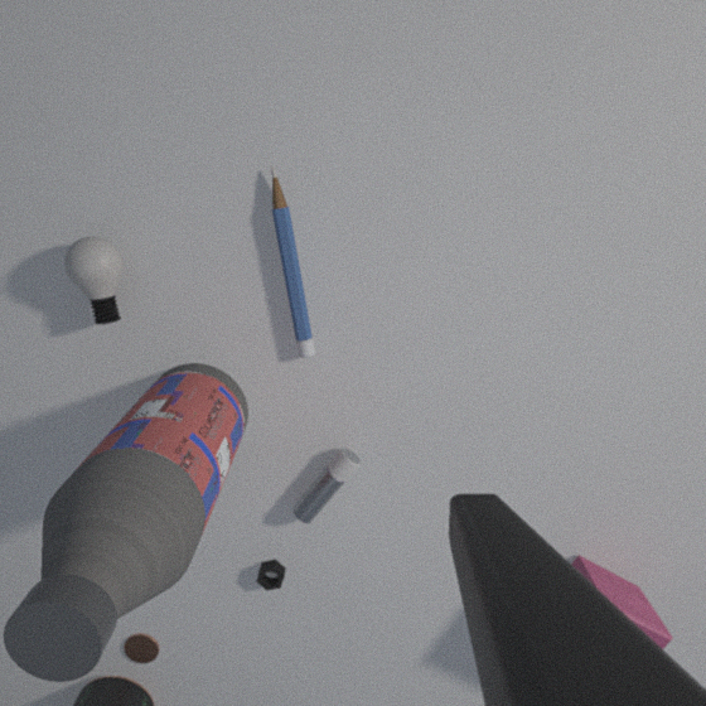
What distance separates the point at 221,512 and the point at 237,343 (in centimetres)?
11.0

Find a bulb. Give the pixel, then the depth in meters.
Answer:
[96,275], 0.320 meters

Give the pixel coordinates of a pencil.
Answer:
[291,270]

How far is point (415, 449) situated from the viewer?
377mm

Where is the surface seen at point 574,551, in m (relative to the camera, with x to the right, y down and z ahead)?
(0.139, 0.125, 0.397)

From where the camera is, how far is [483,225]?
1.109 feet

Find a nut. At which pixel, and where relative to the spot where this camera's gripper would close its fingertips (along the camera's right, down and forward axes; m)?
[267,580], offset (-0.032, 0.119, 0.305)

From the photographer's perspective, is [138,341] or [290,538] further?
[290,538]

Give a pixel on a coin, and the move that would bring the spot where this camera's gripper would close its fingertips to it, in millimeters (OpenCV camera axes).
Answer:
[141,648], offset (-118, 171, 323)

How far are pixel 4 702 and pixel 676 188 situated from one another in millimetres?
535

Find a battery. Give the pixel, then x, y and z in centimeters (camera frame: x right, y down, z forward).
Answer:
(325, 486), at (-1.6, 7.8, 36.9)

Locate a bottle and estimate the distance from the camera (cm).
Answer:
(127, 520), 22.5 cm

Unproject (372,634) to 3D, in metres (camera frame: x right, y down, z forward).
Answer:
(0.013, 0.186, 0.417)

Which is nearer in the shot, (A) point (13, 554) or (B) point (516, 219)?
(B) point (516, 219)

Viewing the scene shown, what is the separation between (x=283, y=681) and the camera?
0.429 meters

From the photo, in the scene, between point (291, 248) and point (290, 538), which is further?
point (290, 538)

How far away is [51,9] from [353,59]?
150 mm

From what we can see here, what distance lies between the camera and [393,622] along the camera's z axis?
0.414 metres

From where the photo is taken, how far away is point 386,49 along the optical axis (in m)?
0.313

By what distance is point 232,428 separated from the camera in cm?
32.8

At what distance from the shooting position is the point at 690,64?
31.5 cm

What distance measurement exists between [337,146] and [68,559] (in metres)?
0.228

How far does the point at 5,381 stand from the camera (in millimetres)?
366
